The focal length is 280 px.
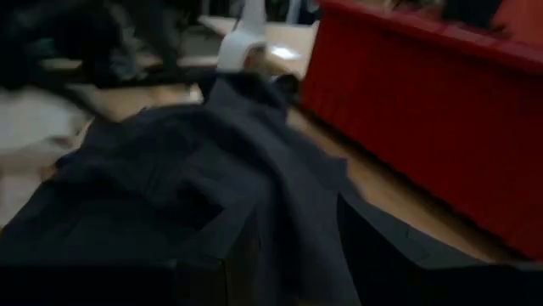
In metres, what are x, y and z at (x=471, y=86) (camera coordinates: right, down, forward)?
(0.238, -0.082, 0.327)

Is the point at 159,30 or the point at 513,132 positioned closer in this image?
the point at 159,30

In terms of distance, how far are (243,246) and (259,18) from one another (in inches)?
22.63

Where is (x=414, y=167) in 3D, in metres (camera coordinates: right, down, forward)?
(0.212, 0.020, 0.411)

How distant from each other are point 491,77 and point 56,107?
1.854ft

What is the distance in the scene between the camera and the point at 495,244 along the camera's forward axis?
0.395m

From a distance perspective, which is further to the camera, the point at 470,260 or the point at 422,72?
the point at 422,72

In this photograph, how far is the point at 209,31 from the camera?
3.471 ft

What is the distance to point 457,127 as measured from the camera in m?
0.351

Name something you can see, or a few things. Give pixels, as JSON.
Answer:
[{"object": "cloth", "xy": [195, 170]}]

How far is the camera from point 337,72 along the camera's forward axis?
48.2 centimetres

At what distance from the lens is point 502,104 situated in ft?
1.013

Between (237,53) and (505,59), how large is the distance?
1.395 ft

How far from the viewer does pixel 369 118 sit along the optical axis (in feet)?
1.480

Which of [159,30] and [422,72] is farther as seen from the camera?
[422,72]

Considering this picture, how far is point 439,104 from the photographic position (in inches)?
14.25

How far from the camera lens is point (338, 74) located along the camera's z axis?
0.481 m

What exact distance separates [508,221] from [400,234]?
0.372m
